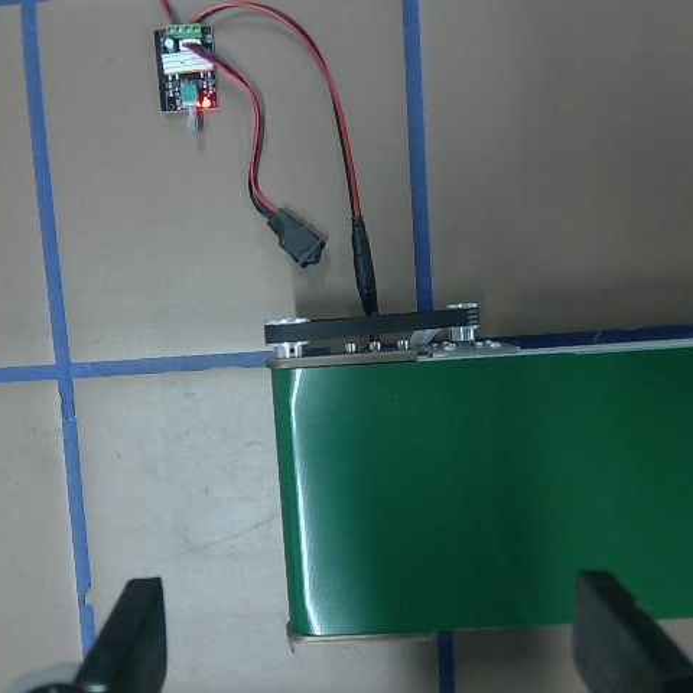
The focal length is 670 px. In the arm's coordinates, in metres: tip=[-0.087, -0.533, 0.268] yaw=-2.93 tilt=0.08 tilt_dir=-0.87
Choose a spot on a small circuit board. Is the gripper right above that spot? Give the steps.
Small circuit board: at (186, 75)
Going straight down, the gripper lands at: (352, 440)
Offset right in the image ≈ -0.098 m
Offset up in the image ≈ 0.217 m
Image right, in the arm's axes = (cos(yaw), sin(yaw)) = (cos(-2.93), sin(-2.93)) = (-0.978, -0.210)
Image up, in the arm's axes = (-sin(yaw), cos(yaw)) = (0.210, -0.978)
Move = offset right × image right + offset up × image up = -0.098 × (-0.978, -0.210) + 0.217 × (0.210, -0.978) = (0.141, -0.192) m
Goal = tip + move = (-0.087, -0.533) + (0.141, -0.192) = (0.054, -0.725) m
Length of the move = √(0.141² + (-0.192)²) = 0.238 m
Lined up (within 0.02 m)? 0.238 ≥ 0.02, so no
